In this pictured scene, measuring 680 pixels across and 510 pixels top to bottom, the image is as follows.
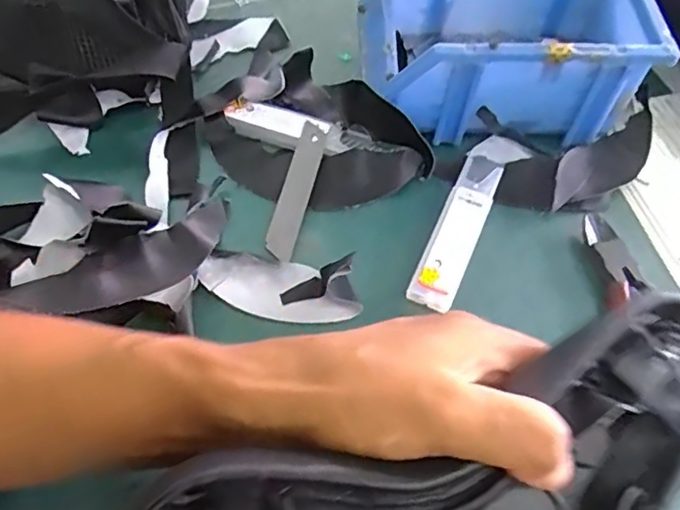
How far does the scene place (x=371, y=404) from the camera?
0.604ft

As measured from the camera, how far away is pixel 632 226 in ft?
1.271

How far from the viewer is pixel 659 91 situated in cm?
45.6

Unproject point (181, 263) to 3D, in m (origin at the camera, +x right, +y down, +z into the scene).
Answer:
(-0.088, 0.005, 0.328)

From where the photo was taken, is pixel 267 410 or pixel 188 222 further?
pixel 188 222

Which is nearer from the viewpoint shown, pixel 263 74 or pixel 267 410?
pixel 267 410

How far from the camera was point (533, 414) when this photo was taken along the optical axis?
17.9cm

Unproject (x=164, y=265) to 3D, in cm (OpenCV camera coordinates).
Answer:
(-9.7, 0.6, 32.4)

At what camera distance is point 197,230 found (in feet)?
1.152

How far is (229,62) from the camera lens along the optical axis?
1.488ft

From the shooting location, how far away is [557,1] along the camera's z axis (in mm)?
451

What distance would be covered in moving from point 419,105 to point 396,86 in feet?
0.072

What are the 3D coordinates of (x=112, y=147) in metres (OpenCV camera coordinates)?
(-0.157, -0.074, 0.405)

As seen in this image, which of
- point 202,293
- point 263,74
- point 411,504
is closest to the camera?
point 411,504

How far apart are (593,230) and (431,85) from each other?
131 mm

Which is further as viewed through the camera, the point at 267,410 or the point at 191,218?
the point at 191,218

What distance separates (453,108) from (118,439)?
281mm

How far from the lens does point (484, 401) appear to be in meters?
0.181

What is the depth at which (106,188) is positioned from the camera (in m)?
0.367

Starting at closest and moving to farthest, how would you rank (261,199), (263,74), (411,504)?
1. (411,504)
2. (261,199)
3. (263,74)

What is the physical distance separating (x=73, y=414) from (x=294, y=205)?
0.190m

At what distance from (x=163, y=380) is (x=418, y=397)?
9.3cm

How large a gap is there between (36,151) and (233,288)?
178mm
